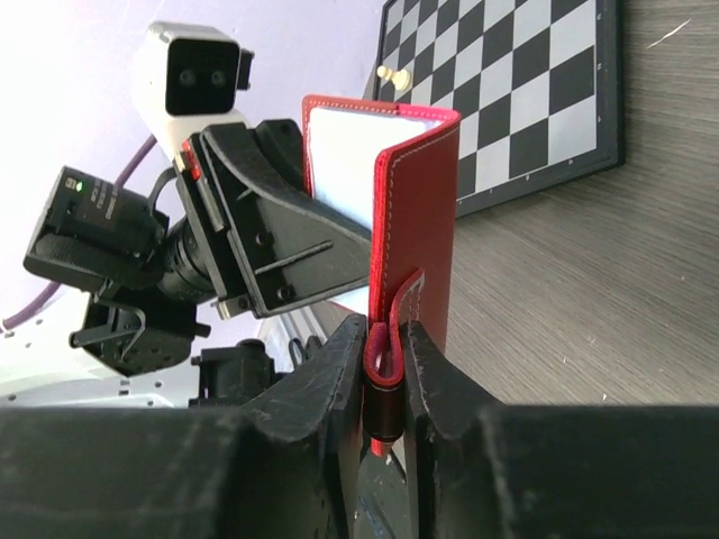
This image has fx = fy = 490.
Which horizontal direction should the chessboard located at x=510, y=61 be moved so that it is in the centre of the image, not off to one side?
left

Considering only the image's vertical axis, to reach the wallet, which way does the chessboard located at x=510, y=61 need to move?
down

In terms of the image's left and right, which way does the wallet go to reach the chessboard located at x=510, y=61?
right

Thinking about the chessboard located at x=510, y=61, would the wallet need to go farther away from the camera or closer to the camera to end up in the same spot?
farther

